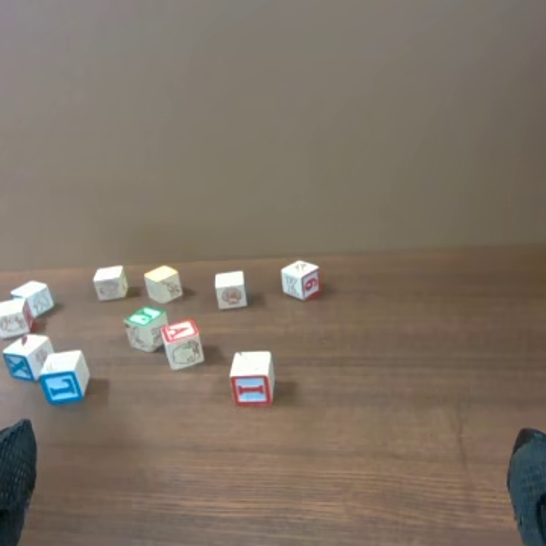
The green-faced cube seen at [144, 323] is out of line with the gripper, and to fix that it must be moved in the image to the right.
Looking at the red-faced cube seen at [181, 334], you'd find the gripper off to the right in this shot.
